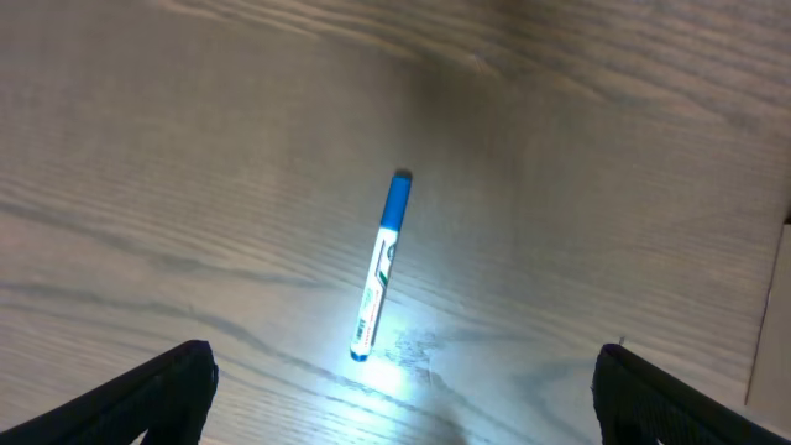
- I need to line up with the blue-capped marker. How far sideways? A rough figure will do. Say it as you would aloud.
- Left: one centimetre.
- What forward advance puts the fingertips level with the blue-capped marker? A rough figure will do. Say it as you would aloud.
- Eighteen centimetres.
